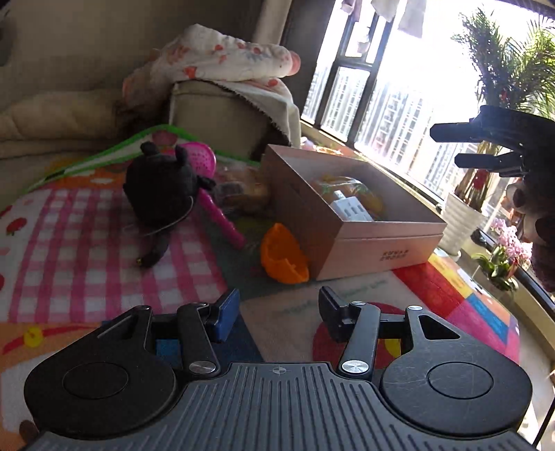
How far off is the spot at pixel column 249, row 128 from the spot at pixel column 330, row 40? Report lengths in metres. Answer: Roughly 3.243 m.
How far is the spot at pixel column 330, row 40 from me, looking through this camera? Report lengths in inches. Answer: Roughly 104.6 in.
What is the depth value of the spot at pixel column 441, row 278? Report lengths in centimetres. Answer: Roughly 30.2 cm.
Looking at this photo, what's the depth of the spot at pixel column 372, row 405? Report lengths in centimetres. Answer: Roughly 4.4 cm.
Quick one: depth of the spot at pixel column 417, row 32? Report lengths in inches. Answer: Roughly 54.0 in.
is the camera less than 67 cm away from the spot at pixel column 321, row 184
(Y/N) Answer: Y.
